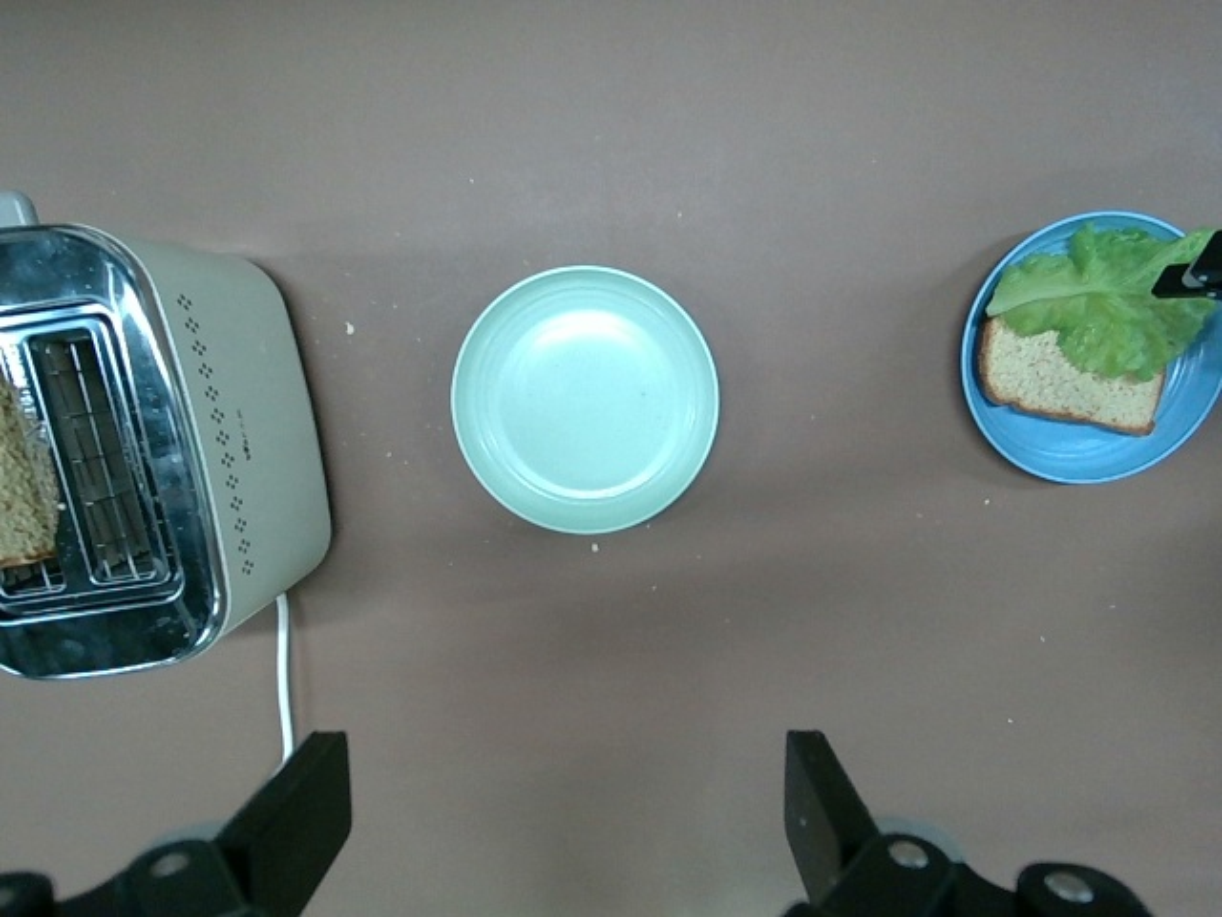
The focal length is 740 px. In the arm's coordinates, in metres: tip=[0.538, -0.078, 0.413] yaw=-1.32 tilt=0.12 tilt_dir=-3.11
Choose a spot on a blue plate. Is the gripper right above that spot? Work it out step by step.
Blue plate: at (583, 396)
Where the gripper would land: (617, 440)
Error right in the image ≈ -0.025 m
Error up in the image ≈ 0.034 m
Image right, in the arm's axes = (cos(yaw), sin(yaw)) = (cos(-1.32), sin(-1.32)) = (0.248, -0.969)
Image up, in the arm's axes = (-sin(yaw), cos(yaw)) = (0.969, 0.248)
Move = error right × image right + error up × image up = -0.025 × (0.248, -0.969) + 0.034 × (0.969, 0.248) = (0.027, 0.033) m
Target = tip + move = (0.538, -0.078) + (0.027, 0.033) = (0.565, -0.045) m
Distance to move = √(0.027² + 0.033²) = 0.043 m
Lined up (within 0.02 m)? 0.043 ≥ 0.02, so no
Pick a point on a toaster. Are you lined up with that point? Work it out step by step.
Toaster: at (149, 362)
Where the gripper would land: (617, 440)
Error right in the image ≈ -0.242 m
Error up in the image ≈ 0.075 m
Image right, in the arm's axes = (cos(yaw), sin(yaw)) = (cos(-1.32), sin(-1.32)) = (0.248, -0.969)
Image up, in the arm's axes = (-sin(yaw), cos(yaw)) = (0.969, 0.248)
Move = error right × image right + error up × image up = -0.242 × (0.248, -0.969) + 0.075 × (0.969, 0.248) = (0.013, 0.253) m
Target = tip + move = (0.538, -0.078) + (0.013, 0.253) = (0.551, 0.175) m
Distance to move = √(0.013² + 0.253²) = 0.253 m
Lined up (within 0.02 m)? 0.253 ≥ 0.02, so no
